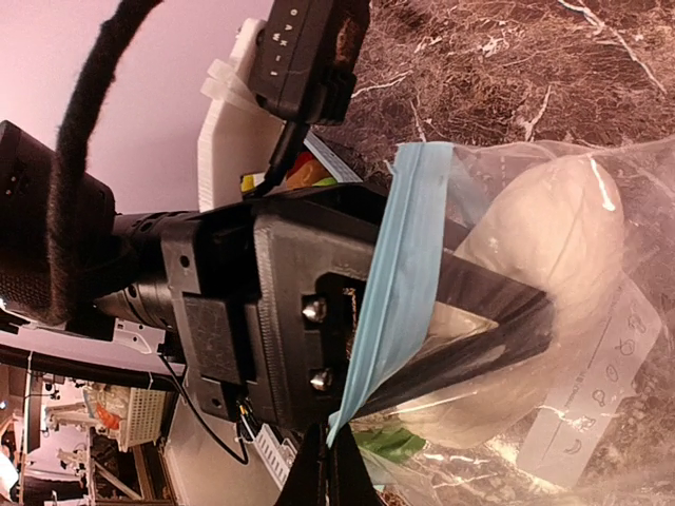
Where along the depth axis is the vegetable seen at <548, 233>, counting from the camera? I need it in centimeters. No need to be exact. 8
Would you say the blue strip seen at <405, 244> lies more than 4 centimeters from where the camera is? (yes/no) yes
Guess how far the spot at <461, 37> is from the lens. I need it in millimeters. 350
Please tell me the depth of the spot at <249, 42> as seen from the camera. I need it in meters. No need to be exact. 0.10
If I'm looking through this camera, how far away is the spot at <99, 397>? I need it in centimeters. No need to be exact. 77
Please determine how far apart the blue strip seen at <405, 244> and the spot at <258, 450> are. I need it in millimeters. 488
